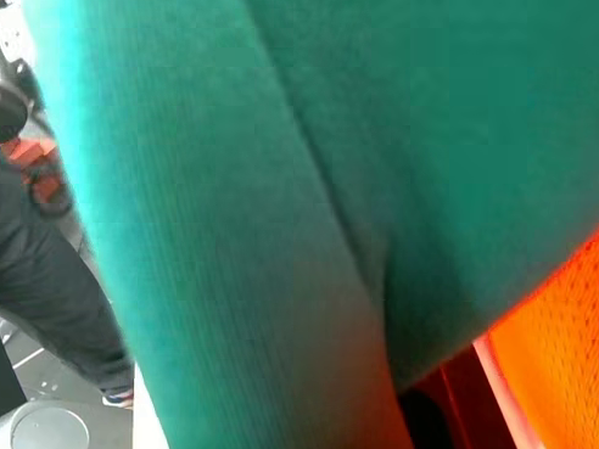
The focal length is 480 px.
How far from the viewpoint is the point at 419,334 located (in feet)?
0.21

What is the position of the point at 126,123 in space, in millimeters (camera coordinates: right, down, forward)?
(-19, -11, 51)

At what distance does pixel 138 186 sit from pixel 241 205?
0.01 m

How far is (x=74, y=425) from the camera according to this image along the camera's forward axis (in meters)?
0.36

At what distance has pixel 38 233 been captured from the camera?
72.1 centimetres

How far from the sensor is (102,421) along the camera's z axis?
37.7cm

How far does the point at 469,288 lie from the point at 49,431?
382 millimetres

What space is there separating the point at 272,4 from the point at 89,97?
0.02 metres

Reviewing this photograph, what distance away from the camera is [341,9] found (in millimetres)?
57

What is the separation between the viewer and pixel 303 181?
0.180ft

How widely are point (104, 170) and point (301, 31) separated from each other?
28mm

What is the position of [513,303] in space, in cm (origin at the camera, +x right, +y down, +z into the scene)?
(2.9, 1.1, 6.6)

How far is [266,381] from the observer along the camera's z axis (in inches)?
2.10

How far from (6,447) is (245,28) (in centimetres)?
39.3

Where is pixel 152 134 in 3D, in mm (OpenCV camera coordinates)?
(-16, -10, 51)

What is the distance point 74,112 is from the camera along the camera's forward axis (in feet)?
0.17

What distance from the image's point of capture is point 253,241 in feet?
0.17
